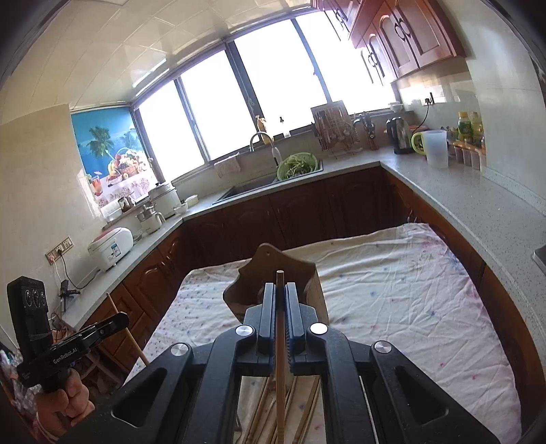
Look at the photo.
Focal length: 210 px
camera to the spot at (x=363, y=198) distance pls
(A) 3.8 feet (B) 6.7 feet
(A)

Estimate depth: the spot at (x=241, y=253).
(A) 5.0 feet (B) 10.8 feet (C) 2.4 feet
(A)

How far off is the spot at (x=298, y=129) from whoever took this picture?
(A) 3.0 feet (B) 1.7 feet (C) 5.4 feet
(C)

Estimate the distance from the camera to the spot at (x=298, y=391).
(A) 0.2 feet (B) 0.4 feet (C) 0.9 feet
(C)

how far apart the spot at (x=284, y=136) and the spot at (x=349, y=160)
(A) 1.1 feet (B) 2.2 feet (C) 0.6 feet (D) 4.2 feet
(B)

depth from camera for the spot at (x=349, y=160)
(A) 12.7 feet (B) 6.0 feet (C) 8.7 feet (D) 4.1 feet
(D)

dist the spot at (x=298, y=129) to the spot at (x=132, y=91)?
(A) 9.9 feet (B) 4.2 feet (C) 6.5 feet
(C)

